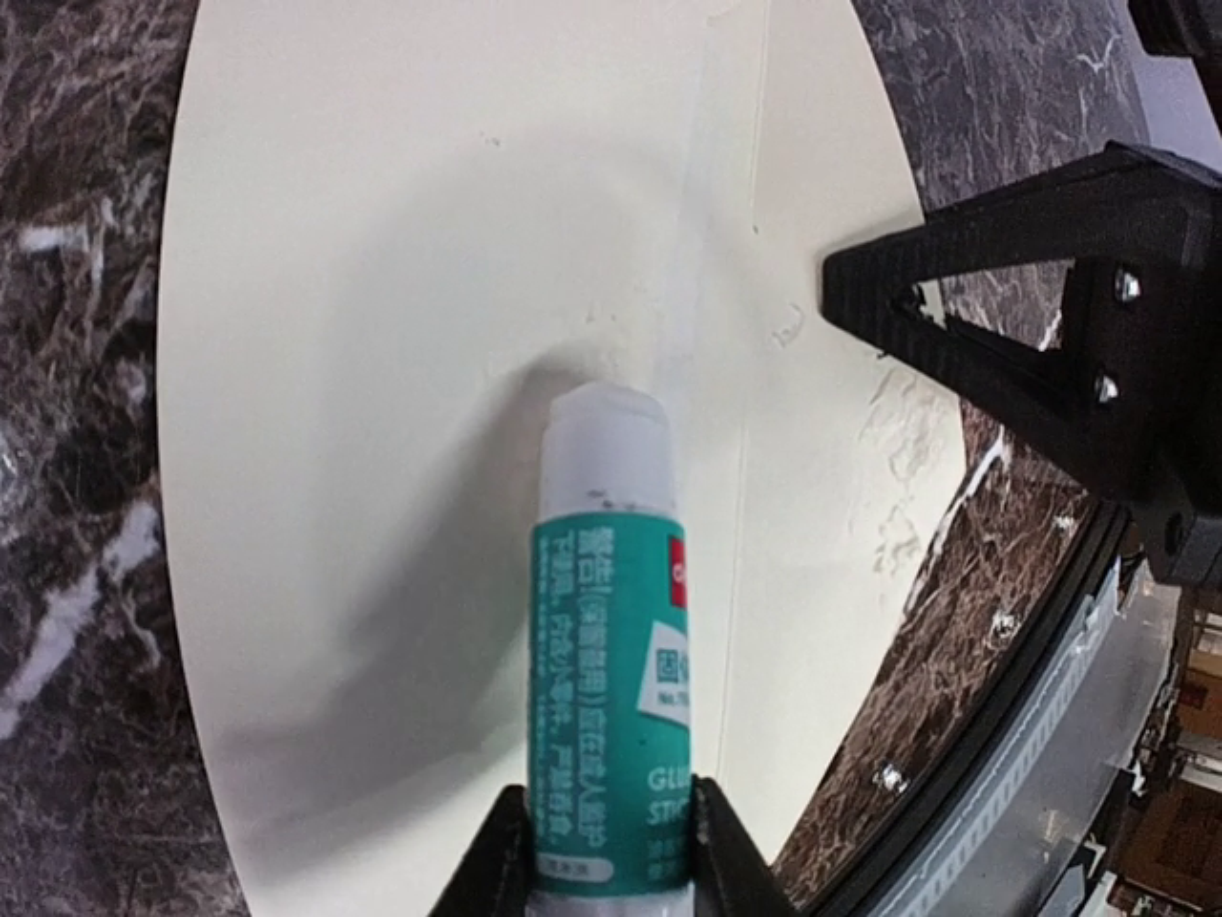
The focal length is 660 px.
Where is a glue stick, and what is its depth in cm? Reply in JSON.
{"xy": [608, 784], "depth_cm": 7.3}
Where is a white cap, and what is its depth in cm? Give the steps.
Pixel: (608, 457)
Edge pixels: (543, 452), (671, 448)
Apparent size = sqrt((671 - 543)^2 + (452 - 448)^2) = 128 px
True size: about 1.9 cm
Depth = focal length * true size / apparent size = 660 * 1.9 / 128 = 9.8 cm
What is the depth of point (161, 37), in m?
0.069
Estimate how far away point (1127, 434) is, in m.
0.099
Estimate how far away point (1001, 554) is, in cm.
21.9
